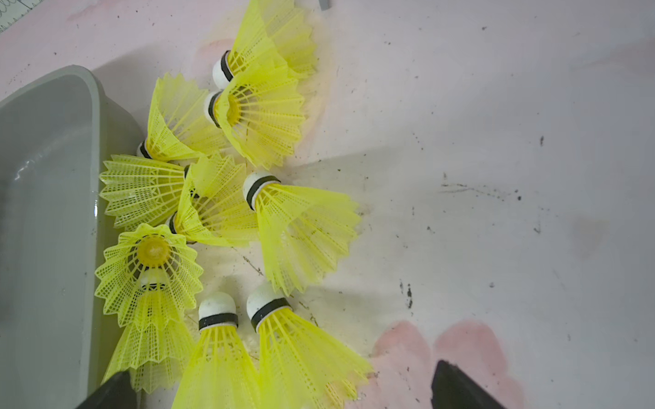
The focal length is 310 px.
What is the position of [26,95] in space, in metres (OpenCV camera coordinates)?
(-0.283, -0.096, 0.253)

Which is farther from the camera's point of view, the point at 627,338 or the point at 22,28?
the point at 22,28

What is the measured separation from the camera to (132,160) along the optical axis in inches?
8.32

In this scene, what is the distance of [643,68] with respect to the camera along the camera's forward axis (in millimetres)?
178

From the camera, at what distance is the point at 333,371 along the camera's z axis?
0.545ft

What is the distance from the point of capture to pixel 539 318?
16.8 centimetres

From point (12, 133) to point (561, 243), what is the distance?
478 mm

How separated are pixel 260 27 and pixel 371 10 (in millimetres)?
84

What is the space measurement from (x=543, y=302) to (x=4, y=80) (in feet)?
2.167

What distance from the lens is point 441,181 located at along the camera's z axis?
194 mm

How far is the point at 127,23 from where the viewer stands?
0.320 metres

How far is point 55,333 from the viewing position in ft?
0.856

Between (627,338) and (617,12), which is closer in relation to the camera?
(627,338)

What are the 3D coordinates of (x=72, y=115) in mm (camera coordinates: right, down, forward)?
(-262, -86, 282)

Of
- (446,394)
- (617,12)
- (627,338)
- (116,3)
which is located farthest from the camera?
(116,3)

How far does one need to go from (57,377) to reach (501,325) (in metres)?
0.358

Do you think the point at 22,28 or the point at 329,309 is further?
the point at 22,28

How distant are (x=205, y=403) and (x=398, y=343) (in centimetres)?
11.1

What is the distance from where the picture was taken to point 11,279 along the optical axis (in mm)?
297

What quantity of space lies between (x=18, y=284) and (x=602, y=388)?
18.96 inches

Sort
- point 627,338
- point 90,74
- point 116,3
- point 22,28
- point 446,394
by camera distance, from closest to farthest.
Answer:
point 446,394
point 627,338
point 90,74
point 116,3
point 22,28

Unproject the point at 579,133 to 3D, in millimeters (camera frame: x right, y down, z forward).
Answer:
(126, -33, 180)

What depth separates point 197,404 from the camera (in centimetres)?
15.6
